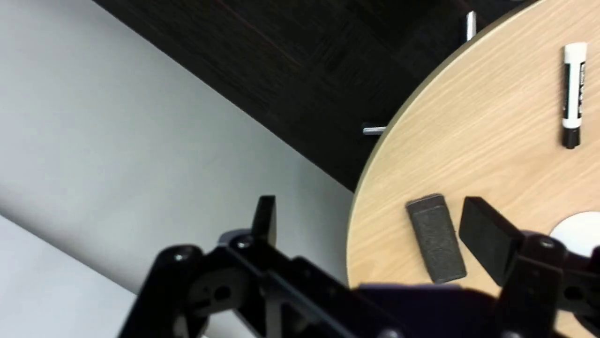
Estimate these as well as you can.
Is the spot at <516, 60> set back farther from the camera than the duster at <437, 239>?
No

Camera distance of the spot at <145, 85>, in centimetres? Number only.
91.2

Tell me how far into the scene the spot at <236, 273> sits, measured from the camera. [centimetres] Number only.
11.1

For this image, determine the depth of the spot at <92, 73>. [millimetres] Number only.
790

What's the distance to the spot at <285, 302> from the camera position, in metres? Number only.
0.090

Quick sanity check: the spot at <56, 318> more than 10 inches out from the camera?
Yes

